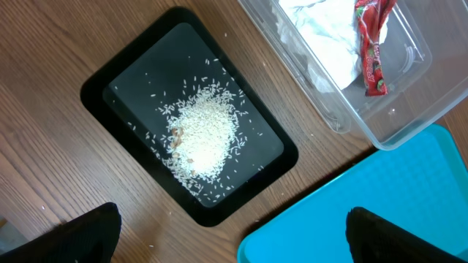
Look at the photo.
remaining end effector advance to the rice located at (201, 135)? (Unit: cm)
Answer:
25.8 centimetres
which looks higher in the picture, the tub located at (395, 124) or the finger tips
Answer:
The tub located at (395, 124)
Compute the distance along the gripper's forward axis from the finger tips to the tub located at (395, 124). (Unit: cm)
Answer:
28.6 centimetres
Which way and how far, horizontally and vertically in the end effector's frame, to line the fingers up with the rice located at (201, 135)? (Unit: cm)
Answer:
Left: 5.3 centimetres, then down: 9.4 centimetres
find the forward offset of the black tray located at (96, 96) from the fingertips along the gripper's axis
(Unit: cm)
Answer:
26.2 centimetres
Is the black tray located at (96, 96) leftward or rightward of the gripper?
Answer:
Left
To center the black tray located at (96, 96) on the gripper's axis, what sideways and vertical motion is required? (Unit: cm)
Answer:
Left: 20.4 centimetres, then down: 3.1 centimetres
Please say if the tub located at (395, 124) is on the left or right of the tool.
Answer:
Right
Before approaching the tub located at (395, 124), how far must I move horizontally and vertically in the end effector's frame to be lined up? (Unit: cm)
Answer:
Right: 26.4 centimetres, then down: 8.7 centimetres
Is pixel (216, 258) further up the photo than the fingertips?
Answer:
No
